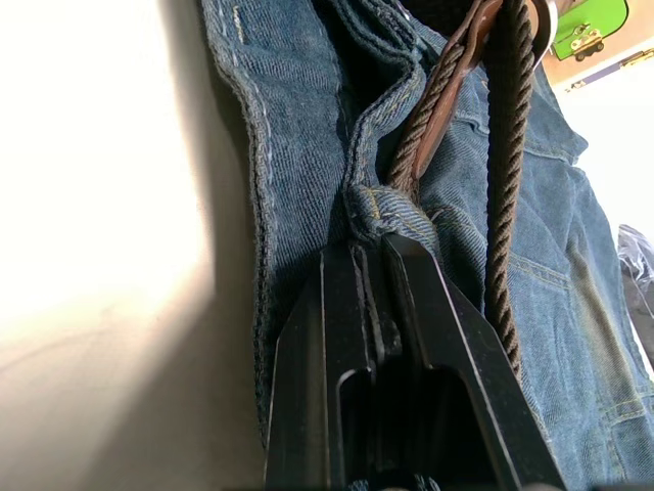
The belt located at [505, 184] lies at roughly 11 centimetres from the camera.
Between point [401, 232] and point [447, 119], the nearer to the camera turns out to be point [401, 232].
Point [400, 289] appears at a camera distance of 7 centimetres.
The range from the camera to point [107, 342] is 8 centimetres.
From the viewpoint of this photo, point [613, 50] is 56 centimetres away.
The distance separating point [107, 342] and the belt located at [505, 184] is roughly 10 centimetres.
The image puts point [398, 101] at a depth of 11 centimetres.
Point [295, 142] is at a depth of 10 centimetres.
